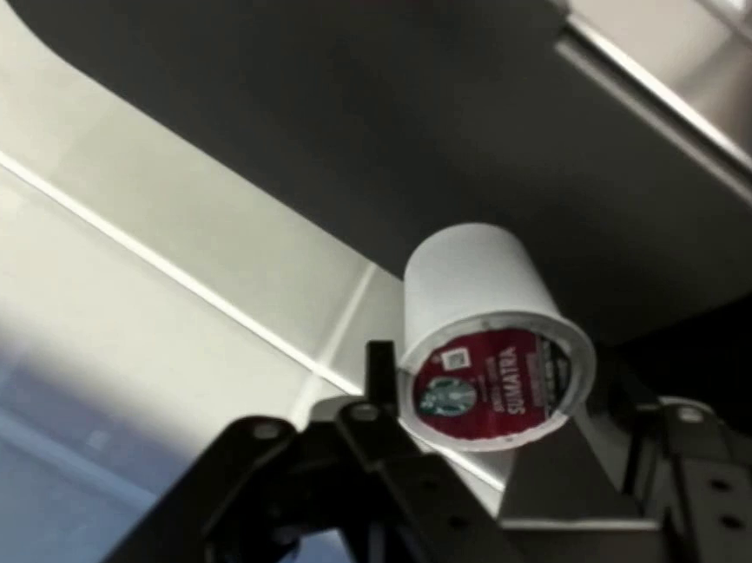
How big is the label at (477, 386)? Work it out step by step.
Physical size ≈ 3.9 cm
Edge pixels: (413, 393), (569, 376)
Size in pixels = √((569 - 413)² + (393 - 376)²) = 157 px
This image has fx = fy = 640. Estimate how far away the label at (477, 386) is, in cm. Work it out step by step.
Distance = focal length × physical size / size in pixels = 640 × 3.9 / 157 = 15.9 cm
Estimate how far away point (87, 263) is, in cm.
31.0
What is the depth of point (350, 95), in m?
0.175
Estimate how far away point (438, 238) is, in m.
0.180
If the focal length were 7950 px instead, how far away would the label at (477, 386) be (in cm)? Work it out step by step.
Distance = focal length × physical size / size in pixels = 7950 × 3.9 / 157 = 197.5 cm
